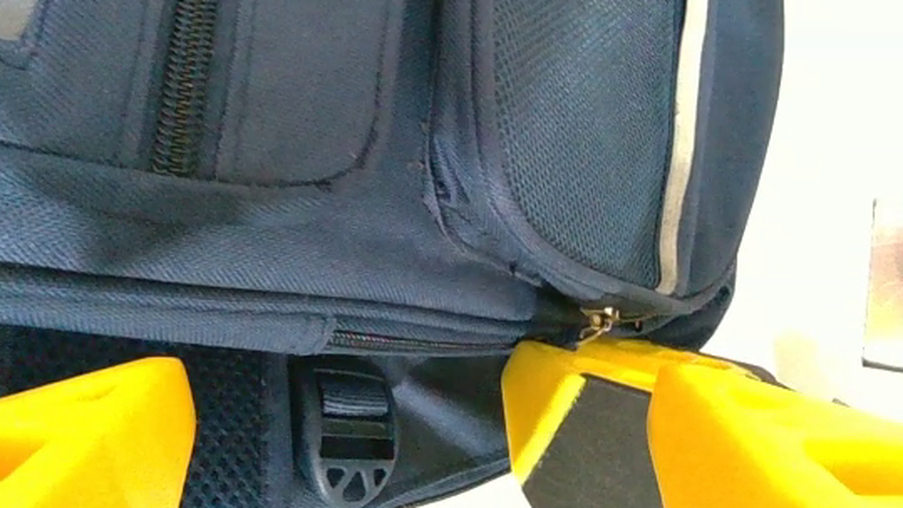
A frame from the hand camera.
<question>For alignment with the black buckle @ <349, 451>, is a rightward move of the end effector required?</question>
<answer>no</answer>
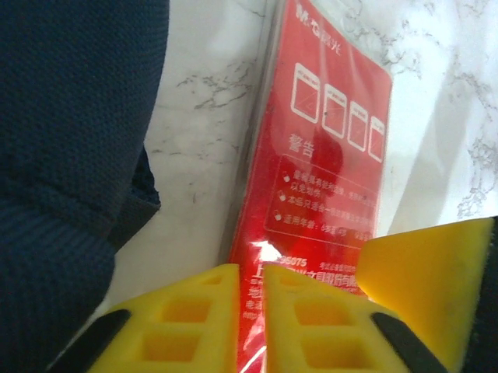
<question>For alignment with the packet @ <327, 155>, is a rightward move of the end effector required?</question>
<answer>yes</answer>
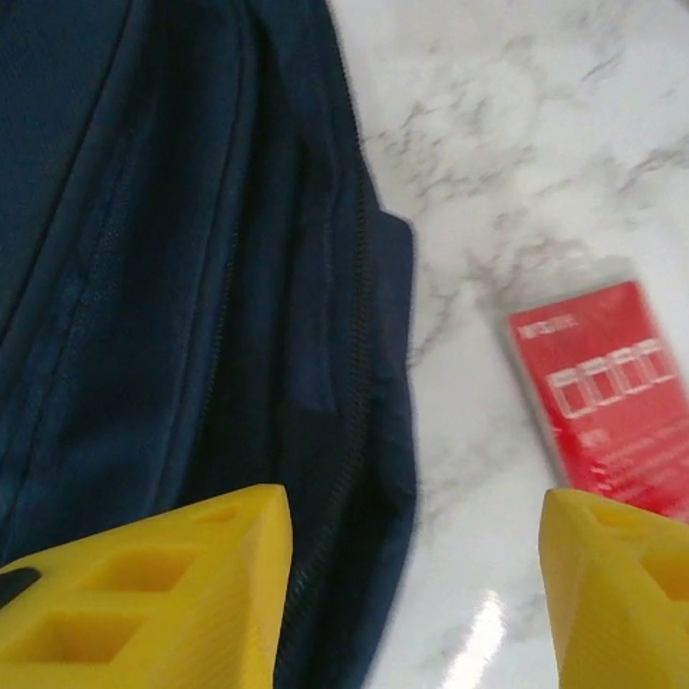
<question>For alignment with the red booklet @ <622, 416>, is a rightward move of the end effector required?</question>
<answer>yes</answer>
